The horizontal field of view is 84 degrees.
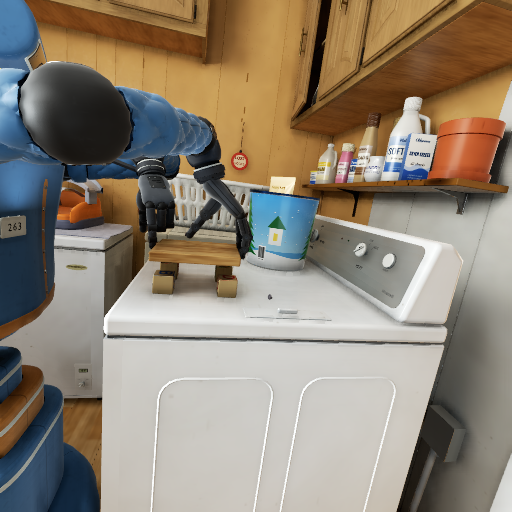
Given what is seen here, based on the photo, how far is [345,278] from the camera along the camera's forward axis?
2.620 feet

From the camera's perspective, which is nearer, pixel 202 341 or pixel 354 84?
pixel 202 341

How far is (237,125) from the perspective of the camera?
1.800 metres

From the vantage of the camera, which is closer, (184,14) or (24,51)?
(24,51)

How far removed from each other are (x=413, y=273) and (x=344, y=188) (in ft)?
3.212

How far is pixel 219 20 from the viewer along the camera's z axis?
165.3cm

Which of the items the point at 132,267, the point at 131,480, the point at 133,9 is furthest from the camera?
the point at 132,267

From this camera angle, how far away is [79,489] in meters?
0.833

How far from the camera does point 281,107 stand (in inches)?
71.80

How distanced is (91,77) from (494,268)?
102.3cm

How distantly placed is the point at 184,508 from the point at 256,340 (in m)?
0.386

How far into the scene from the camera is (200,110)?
5.716 ft

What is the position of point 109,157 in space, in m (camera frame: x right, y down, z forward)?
(-0.148, -0.099, 0.285)

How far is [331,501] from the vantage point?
0.641 meters

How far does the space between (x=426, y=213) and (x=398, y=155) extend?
0.244m

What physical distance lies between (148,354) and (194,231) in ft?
0.868

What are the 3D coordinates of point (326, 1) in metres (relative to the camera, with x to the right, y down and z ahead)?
(0.428, -1.546, 1.717)

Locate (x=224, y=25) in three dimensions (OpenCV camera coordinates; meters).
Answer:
(-0.185, -1.357, 1.664)

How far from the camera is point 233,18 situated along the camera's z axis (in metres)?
1.663

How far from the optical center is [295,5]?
1706mm

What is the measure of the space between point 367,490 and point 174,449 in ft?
1.522

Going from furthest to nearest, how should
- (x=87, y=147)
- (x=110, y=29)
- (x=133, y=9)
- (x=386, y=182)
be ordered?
1. (x=110, y=29)
2. (x=133, y=9)
3. (x=386, y=182)
4. (x=87, y=147)
